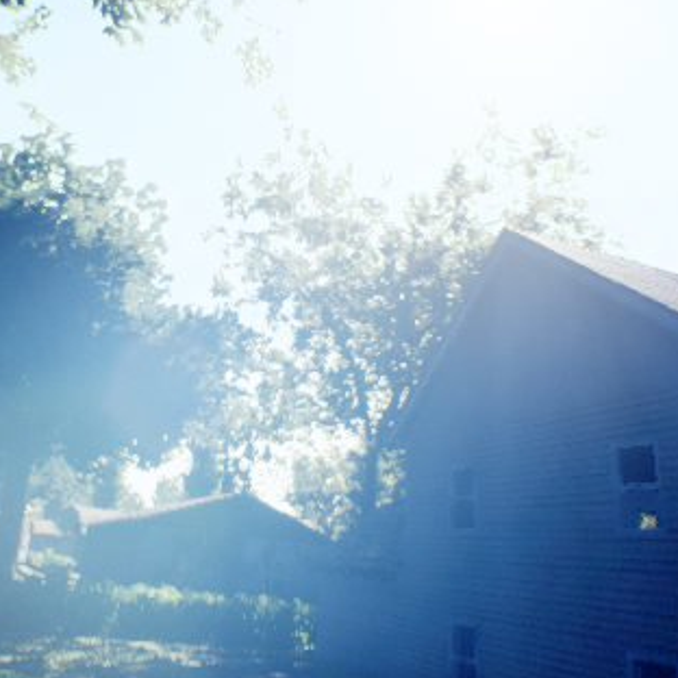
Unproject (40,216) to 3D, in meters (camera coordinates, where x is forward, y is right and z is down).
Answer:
(39.16, -18.00, -7.40)

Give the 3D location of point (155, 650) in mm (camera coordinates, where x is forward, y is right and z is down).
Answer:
(24453, -6620, 10936)

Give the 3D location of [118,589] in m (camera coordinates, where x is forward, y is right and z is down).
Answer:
(28.24, -9.24, 10.29)

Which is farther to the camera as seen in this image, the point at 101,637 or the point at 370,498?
the point at 370,498

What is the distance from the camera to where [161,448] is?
4195cm

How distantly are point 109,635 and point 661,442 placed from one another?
895 inches

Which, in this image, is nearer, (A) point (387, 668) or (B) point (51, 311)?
(A) point (387, 668)

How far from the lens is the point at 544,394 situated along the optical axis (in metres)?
15.8

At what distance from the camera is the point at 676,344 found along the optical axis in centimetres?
1316

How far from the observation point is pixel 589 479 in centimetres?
1433

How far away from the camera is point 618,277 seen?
575 inches

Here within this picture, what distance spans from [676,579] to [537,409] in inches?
173

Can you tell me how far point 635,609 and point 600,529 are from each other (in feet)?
4.75

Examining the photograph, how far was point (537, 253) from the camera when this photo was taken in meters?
16.0

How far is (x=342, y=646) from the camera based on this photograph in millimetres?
21357

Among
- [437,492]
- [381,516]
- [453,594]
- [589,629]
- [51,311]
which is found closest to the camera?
[589,629]

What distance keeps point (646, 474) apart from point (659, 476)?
889cm

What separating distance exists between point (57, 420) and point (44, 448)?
7.67 meters

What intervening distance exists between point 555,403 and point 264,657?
55.3 feet

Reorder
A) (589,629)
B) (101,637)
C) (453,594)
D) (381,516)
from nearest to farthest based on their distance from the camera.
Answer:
(589,629) → (453,594) → (381,516) → (101,637)

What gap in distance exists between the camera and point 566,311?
15677 millimetres

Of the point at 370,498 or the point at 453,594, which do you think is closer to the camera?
the point at 453,594

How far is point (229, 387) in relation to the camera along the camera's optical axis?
3795 cm
